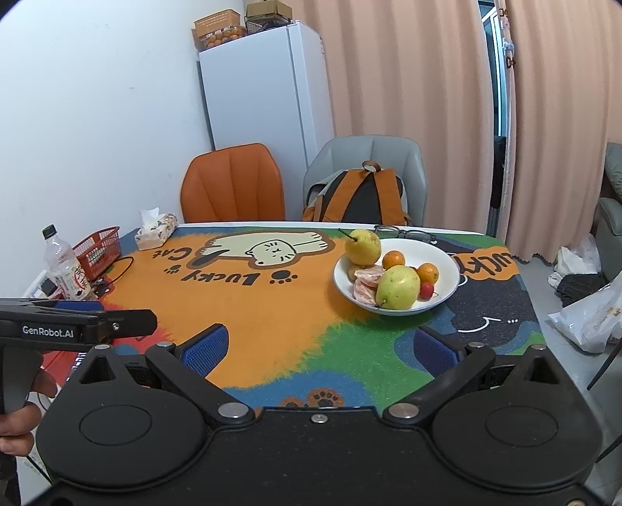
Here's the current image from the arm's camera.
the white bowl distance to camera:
46.8 cm
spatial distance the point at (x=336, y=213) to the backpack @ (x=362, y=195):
10.6 cm
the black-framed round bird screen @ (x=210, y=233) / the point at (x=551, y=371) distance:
not found
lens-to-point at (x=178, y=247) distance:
72.9 cm
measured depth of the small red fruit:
42.3 cm
